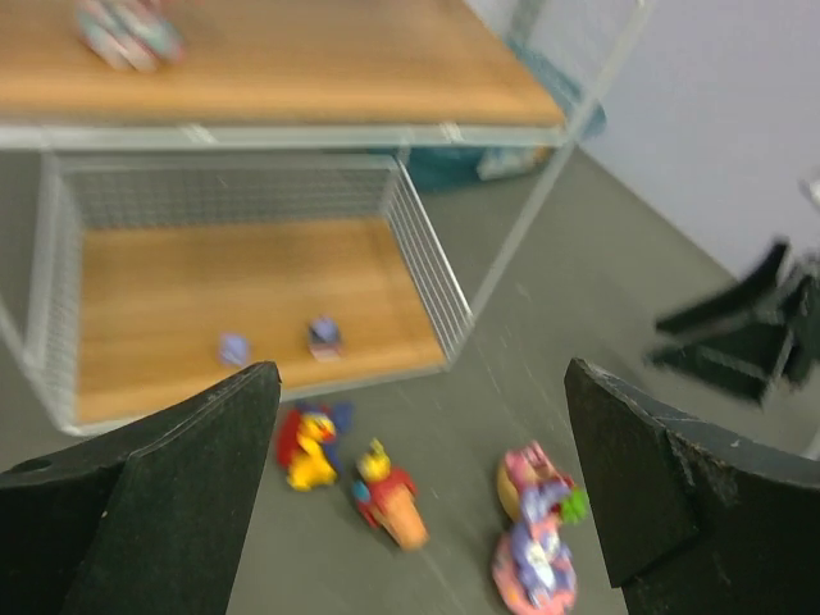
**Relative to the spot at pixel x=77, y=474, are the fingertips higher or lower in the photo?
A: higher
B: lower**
A

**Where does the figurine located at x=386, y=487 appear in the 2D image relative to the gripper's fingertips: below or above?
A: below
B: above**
A

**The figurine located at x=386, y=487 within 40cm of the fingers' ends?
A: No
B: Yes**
B

